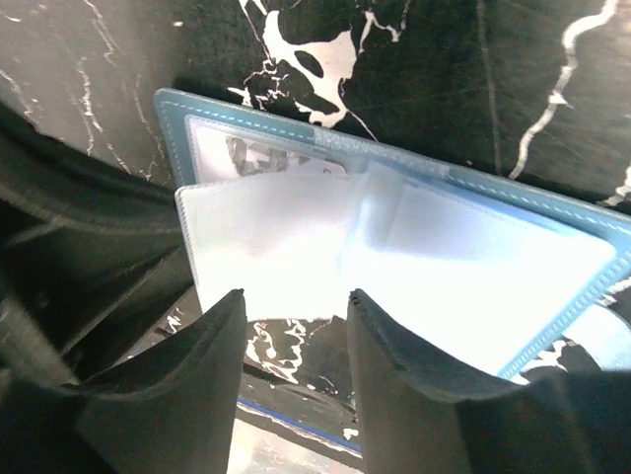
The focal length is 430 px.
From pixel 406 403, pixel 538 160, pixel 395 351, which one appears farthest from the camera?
pixel 538 160

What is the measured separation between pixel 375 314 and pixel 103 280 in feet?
0.269

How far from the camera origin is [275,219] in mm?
165

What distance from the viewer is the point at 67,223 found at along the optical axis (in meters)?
0.096

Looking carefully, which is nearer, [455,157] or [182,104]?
[455,157]

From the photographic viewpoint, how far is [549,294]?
143 millimetres

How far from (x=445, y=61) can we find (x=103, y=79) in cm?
12.2

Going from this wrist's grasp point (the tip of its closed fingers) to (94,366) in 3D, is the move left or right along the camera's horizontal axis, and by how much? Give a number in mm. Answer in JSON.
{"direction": "left", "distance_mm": 63}

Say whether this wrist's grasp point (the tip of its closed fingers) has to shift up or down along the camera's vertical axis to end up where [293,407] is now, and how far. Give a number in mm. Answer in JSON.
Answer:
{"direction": "down", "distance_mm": 121}

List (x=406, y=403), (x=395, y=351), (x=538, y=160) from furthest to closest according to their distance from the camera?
(x=538, y=160) → (x=395, y=351) → (x=406, y=403)

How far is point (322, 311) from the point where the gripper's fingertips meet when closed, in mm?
61

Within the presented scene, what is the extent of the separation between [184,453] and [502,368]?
6.11 inches

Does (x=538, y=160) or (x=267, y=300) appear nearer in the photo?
(x=538, y=160)

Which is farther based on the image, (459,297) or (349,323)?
(459,297)

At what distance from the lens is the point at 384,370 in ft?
0.266

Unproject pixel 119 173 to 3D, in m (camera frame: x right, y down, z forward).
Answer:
(-0.061, -0.020, 0.131)

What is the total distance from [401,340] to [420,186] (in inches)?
2.18

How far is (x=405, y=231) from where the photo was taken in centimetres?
15.0

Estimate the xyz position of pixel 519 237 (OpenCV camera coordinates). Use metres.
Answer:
(0.062, 0.000, 0.132)

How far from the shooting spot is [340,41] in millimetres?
115

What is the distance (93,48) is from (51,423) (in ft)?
0.486

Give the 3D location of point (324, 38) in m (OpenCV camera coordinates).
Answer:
(0.002, -0.054, 0.116)

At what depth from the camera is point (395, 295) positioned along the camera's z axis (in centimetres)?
17.6

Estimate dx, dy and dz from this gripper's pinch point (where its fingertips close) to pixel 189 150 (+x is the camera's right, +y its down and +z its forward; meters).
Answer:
(-0.042, -0.054, 0.016)

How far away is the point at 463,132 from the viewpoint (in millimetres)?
122

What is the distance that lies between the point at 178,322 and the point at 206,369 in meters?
0.238

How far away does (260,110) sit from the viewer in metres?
0.141
